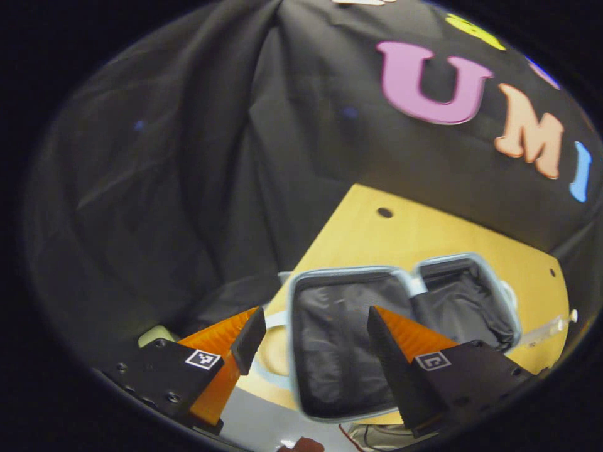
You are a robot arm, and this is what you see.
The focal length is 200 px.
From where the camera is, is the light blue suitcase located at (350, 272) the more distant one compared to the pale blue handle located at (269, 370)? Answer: yes
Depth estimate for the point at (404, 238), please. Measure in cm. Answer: 48.5 centimetres
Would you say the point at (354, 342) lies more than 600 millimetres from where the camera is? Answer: no
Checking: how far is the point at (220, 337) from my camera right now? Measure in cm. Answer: 9.0 centimetres
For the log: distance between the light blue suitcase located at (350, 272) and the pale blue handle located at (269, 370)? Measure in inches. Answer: 9.0 inches
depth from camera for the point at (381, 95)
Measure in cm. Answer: 42.0 centimetres
